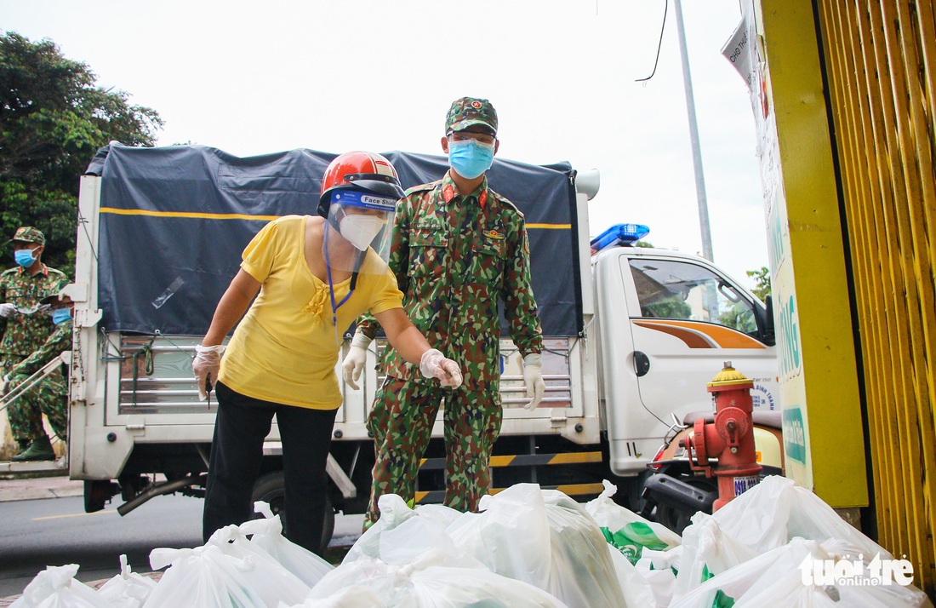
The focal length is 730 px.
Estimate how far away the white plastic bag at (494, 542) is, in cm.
174.4
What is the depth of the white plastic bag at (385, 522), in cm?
189.1
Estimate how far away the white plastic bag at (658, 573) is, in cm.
218.9
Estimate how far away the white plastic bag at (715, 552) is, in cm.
185.2
